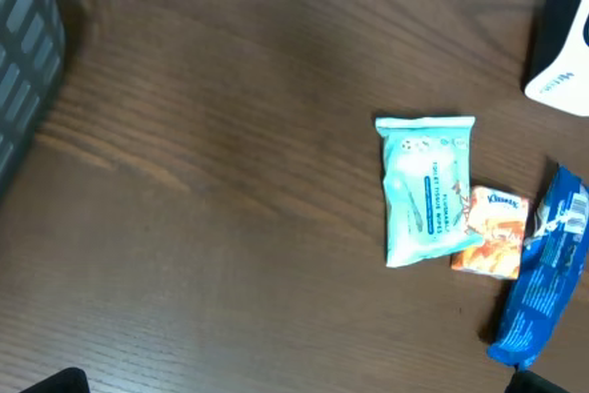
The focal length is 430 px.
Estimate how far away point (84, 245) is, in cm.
32.7
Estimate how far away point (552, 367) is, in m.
0.412
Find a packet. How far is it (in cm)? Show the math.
Location: (425, 155)
Opposite edges: (425, 118), (433, 257)
Apparent span = sqrt((433 - 425)^2 + (257 - 118)^2) = 139 px
Physical span ≈ 12.3 cm
Distance from the camera = focal length * physical span / apparent span = 430 * 12.3 / 139 = 38.1 cm
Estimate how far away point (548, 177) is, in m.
0.427
